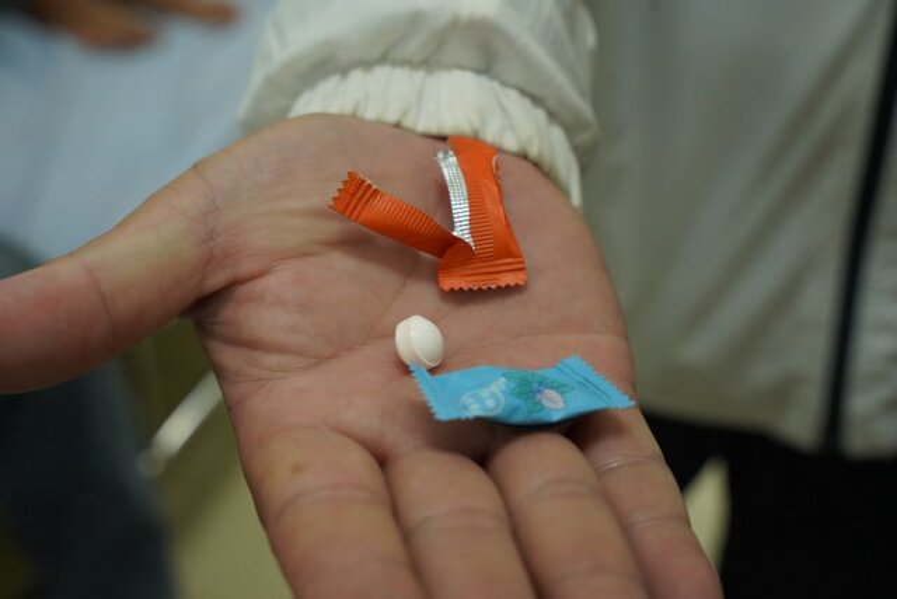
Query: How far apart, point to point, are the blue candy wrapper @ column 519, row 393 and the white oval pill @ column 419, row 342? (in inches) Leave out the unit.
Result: 0.9
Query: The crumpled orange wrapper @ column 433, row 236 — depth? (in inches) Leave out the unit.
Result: 12.2
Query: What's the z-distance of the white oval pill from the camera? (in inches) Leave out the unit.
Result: 11.1
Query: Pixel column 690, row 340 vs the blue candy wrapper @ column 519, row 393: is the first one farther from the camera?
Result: yes
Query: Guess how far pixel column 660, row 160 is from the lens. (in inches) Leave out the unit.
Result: 15.4
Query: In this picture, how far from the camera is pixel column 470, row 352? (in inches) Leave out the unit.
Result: 11.6
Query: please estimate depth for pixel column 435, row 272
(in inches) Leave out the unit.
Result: 12.2
